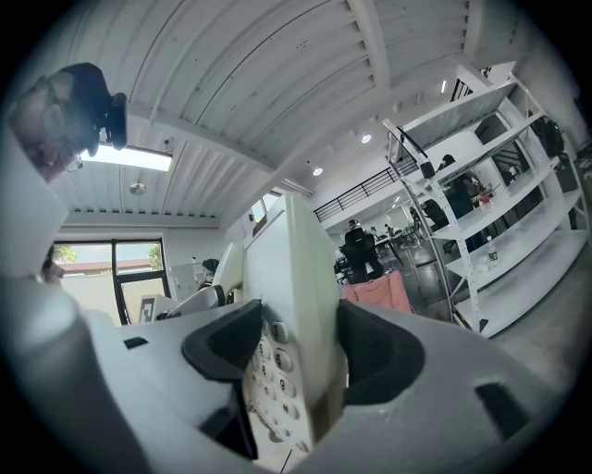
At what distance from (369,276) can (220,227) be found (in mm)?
3143

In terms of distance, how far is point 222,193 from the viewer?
2330 millimetres

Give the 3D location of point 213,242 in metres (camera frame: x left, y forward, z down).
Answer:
(1.840, 2.796, 0.194)

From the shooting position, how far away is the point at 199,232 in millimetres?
2620

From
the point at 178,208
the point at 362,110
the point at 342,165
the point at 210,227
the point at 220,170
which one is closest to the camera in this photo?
the point at 362,110

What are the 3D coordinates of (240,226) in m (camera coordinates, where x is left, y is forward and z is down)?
(1.512, 3.616, -0.187)

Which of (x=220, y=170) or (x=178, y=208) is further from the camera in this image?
(x=178, y=208)

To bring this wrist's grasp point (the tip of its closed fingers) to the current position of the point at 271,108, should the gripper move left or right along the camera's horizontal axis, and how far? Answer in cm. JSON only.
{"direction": "left", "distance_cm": 27.9}

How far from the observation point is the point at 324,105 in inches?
54.28

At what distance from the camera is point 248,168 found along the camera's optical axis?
2.02 m

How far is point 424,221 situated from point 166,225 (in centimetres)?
380.0

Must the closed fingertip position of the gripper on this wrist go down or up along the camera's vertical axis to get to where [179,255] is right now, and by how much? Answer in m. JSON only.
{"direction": "down", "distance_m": 0.354}

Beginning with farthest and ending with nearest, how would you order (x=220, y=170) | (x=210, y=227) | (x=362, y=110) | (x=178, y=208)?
1. (x=210, y=227)
2. (x=178, y=208)
3. (x=220, y=170)
4. (x=362, y=110)

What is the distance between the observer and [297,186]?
267.91 inches

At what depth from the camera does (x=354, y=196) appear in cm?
678.3

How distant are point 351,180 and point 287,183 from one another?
10.997ft

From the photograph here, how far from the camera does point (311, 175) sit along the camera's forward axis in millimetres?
7342

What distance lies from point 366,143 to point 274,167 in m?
6.49

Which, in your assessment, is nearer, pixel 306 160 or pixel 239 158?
pixel 239 158

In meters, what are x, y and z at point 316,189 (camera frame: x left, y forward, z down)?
(-1.152, 7.816, -2.545)

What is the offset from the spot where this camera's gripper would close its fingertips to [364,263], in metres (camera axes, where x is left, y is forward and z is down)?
(-1.002, 1.793, 0.388)

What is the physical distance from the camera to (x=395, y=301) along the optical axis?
1019 mm

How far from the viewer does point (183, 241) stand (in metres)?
2.29

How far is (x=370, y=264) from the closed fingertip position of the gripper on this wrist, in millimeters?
2111

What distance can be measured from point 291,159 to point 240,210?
1.42 metres

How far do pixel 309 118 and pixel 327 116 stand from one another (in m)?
0.28

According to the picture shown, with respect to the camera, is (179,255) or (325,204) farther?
(325,204)
